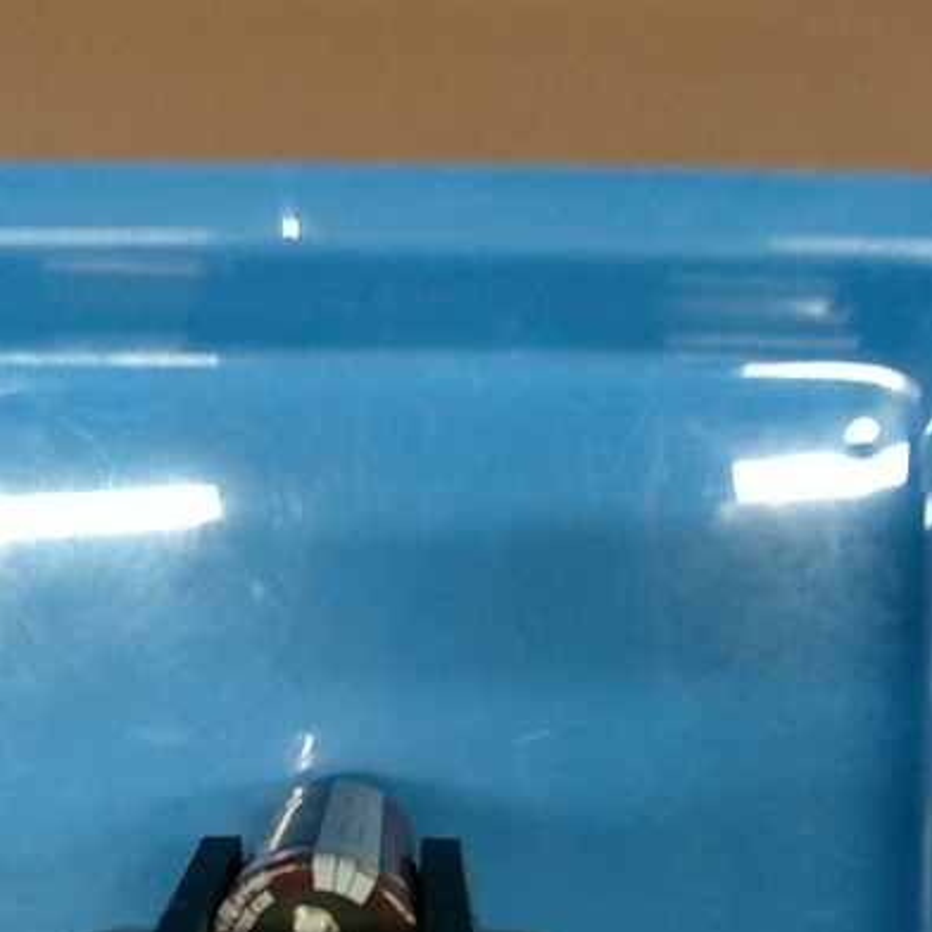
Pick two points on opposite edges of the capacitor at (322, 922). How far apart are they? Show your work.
Physical size ≈ 2.8 cm
Edges: (215, 922), (417, 922)
Size in pixels = 417 − 215 = 202 px
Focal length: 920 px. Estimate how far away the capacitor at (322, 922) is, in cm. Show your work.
Depth = focal length × physical size / size in pixels = 920 × 2.8 / 202 = 12.8 cm
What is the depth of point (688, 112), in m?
0.18
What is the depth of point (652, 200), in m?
0.15
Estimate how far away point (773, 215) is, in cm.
14.9
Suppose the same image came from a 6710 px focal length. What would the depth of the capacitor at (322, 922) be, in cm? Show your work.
Depth = focal length × physical size / size in pixels = 6710 × 2.8 / 202 = 93.0 cm
